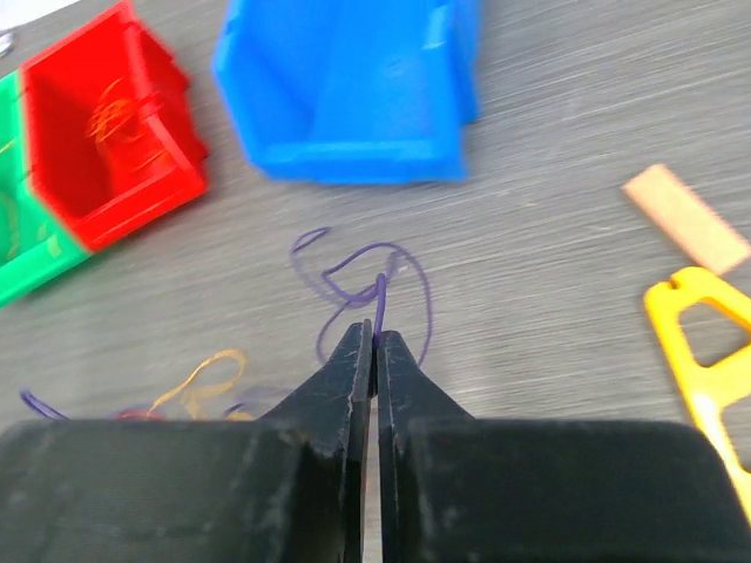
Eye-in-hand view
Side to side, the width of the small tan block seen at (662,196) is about 28 millimetres.
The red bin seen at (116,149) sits 482 millimetres from the camera.
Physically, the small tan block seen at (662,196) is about 75 millimetres in length.
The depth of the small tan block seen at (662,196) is 303 millimetres.
